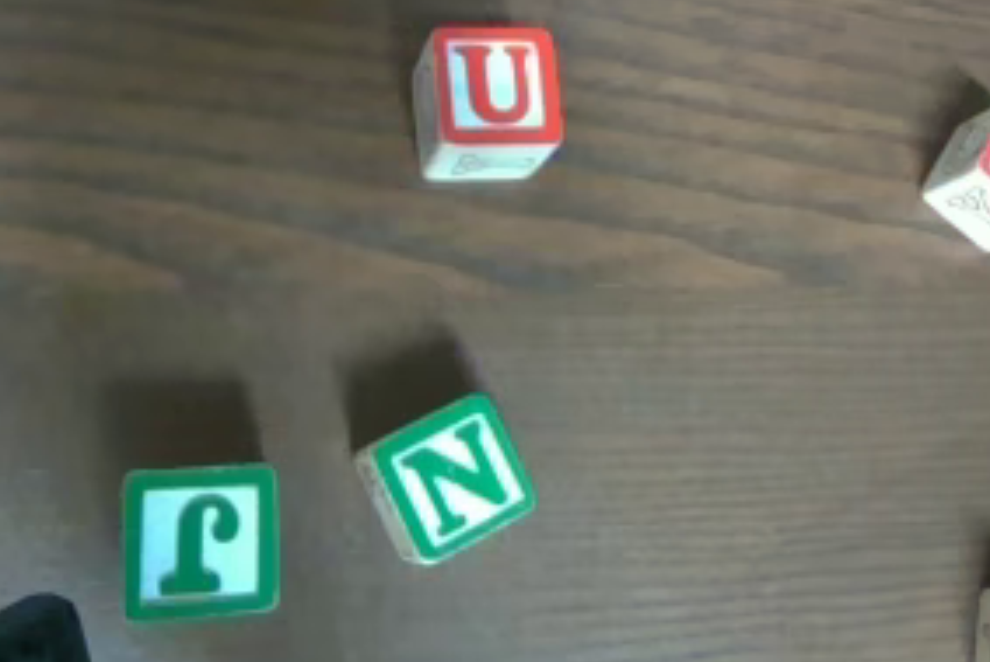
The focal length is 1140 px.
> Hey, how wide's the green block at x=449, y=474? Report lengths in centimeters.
3.2 centimeters.
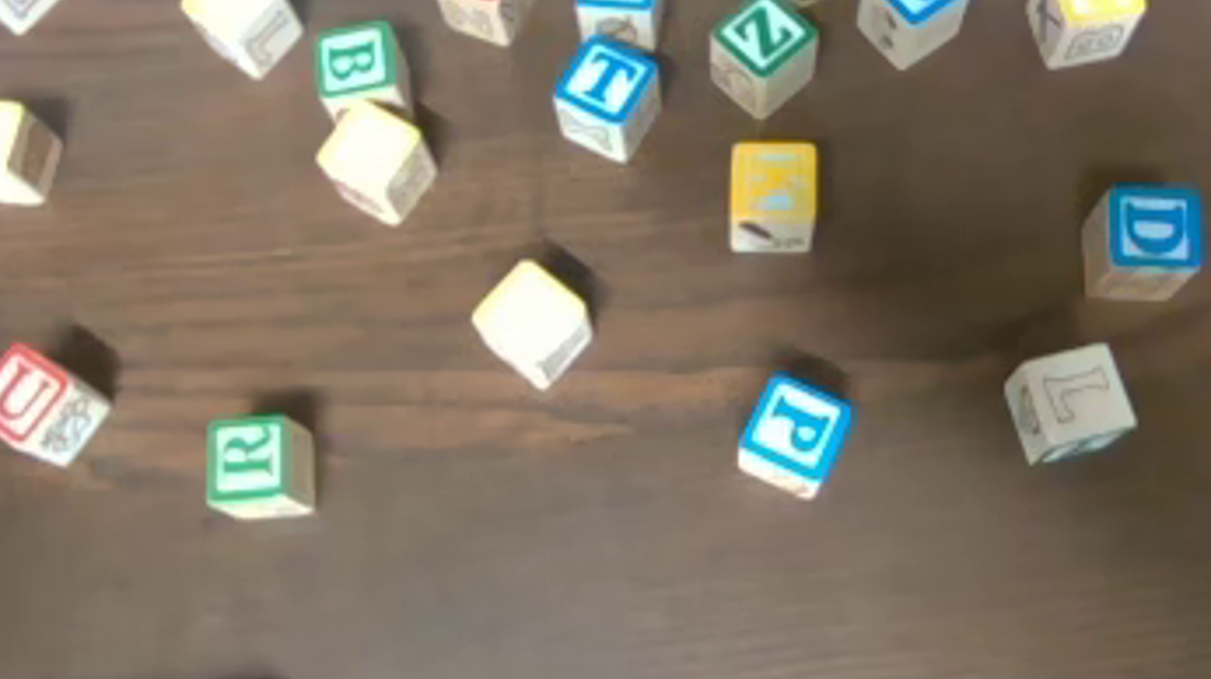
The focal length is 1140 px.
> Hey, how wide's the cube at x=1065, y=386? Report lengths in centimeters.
3.5 centimeters.
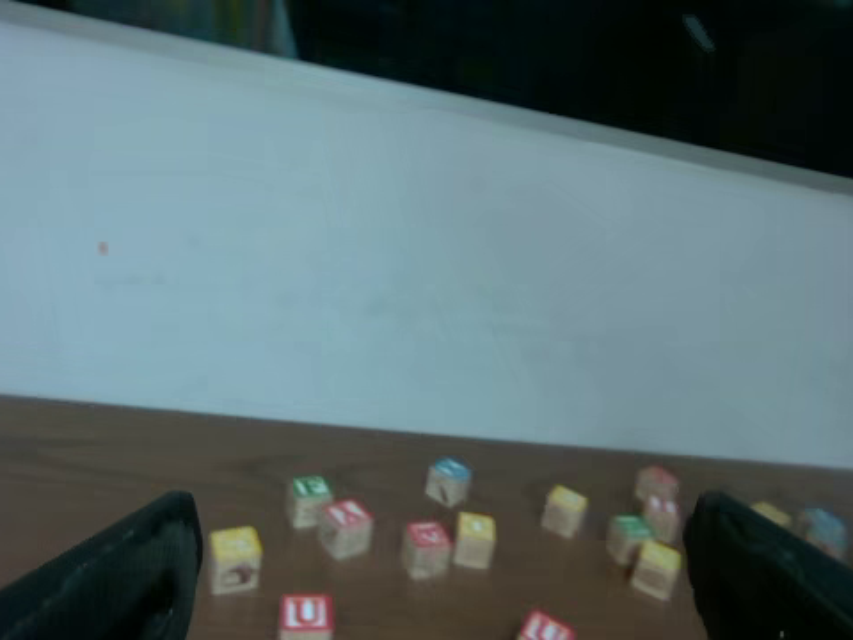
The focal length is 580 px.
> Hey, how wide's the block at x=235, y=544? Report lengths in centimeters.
3.2 centimeters.
